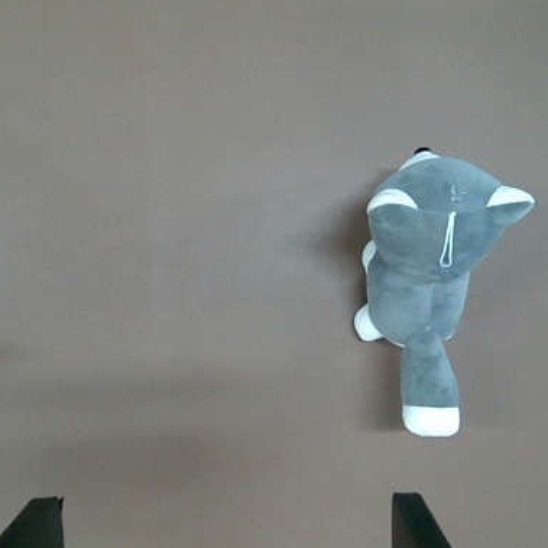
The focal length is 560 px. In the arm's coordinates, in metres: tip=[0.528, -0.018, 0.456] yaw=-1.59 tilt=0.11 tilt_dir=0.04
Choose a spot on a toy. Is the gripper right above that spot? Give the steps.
Toy: at (440, 211)
Spot straight below the gripper: (254, 349)
Offset right in the image: about 0.159 m
Offset up in the image: about 0.130 m
Image right, in the arm's axes = (cos(yaw), sin(yaw)) = (cos(-1.59), sin(-1.59)) = (-0.019, -1.000)
Image up, in the arm's axes = (-sin(yaw), cos(yaw)) = (1.000, -0.019)
Move = offset right * image right + offset up * image up = 0.159 * (-0.019, -1.000) + 0.130 * (1.000, -0.019) = (0.127, -0.161) m
Target = tip + move = (0.528, -0.018) + (0.127, -0.161) = (0.655, -0.179) m
Length of the move = sqrt(0.127^2 + (-0.161)^2) = 0.205 m
Lined up (within 0.02 m)? 0.205 >= 0.02, so no
